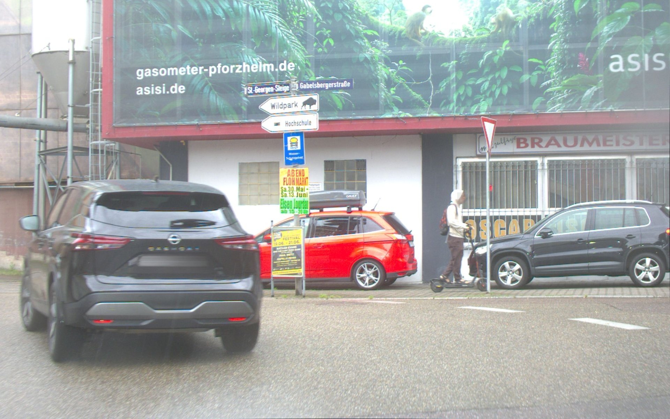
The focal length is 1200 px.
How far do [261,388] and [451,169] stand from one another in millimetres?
17373

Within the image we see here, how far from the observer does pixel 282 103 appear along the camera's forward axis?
2268 centimetres

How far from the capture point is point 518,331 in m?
12.7

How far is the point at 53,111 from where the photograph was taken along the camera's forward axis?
116 ft

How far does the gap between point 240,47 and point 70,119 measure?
9.22 m

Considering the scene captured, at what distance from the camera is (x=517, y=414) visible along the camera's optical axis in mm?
7967

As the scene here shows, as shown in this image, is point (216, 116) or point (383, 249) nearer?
point (383, 249)

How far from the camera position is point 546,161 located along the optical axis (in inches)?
1020

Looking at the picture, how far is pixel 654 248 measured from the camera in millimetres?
22710

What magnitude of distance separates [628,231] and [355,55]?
23.1ft

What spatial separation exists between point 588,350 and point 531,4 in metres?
15.2

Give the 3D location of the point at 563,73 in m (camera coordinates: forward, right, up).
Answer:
(24.79, 4.78, 2.71)

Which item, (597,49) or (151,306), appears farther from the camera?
(597,49)

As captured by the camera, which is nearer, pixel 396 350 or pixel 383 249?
pixel 396 350

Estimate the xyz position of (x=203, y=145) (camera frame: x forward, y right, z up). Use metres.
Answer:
(27.74, -2.99, 1.37)

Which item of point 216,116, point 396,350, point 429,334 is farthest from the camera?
point 216,116

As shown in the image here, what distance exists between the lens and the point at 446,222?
885 inches

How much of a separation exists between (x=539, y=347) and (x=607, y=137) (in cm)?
1501

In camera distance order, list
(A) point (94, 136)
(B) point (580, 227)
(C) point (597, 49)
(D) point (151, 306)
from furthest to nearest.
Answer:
1. (A) point (94, 136)
2. (C) point (597, 49)
3. (B) point (580, 227)
4. (D) point (151, 306)

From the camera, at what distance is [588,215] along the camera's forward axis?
23.3 metres

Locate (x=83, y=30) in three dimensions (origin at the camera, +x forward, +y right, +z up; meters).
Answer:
(33.09, -6.88, 4.80)

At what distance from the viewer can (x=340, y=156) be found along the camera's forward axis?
88.6 ft

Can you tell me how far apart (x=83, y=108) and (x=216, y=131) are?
789cm
